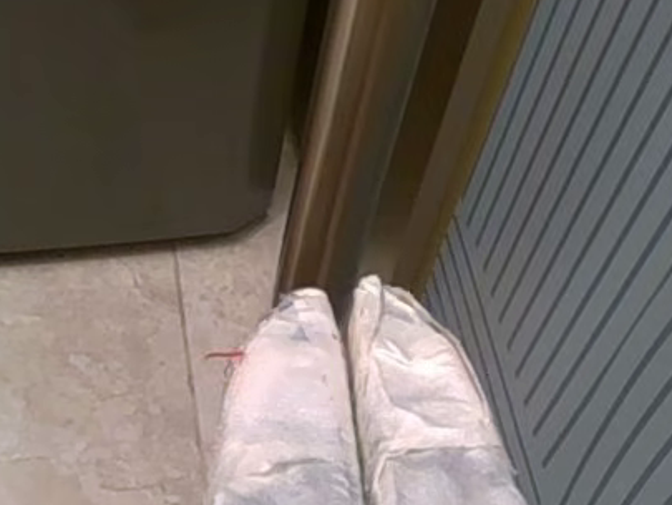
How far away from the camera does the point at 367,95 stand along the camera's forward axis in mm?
284

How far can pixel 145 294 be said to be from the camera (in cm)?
94.8

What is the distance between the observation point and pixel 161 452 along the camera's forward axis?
848 millimetres

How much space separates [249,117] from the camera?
88.6 cm

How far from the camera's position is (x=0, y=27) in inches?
29.70

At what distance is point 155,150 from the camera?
2.901 feet

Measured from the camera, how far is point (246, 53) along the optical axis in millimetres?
830

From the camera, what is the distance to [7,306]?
914mm

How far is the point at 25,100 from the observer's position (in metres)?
0.811
